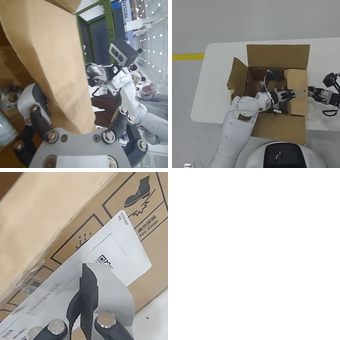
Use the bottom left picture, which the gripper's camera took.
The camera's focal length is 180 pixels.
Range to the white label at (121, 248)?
0.129 meters
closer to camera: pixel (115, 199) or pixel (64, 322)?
pixel (64, 322)
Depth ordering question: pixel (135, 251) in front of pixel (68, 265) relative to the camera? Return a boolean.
false
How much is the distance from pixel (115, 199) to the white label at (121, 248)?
0.036 meters
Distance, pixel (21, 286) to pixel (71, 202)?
0.057 meters
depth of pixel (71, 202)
0.104 meters
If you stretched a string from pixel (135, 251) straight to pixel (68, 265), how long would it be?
0.053 meters
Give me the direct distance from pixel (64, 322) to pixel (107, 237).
0.061 meters
